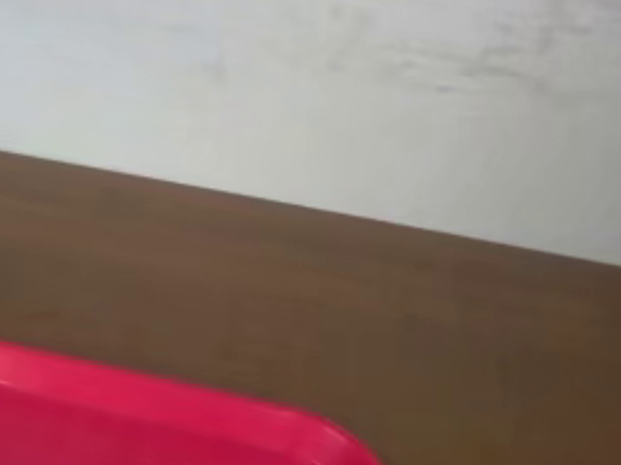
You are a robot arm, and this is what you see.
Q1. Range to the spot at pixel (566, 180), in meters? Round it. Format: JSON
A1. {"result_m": 0.62}

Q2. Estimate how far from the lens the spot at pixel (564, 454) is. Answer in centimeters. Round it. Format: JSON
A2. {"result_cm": 41}

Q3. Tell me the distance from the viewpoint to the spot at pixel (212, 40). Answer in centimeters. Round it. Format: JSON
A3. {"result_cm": 57}

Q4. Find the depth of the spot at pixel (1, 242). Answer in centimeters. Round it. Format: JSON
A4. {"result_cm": 47}

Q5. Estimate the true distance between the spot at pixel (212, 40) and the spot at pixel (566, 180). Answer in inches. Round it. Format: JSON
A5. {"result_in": 11}

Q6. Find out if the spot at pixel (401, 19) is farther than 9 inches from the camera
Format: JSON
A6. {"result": true}

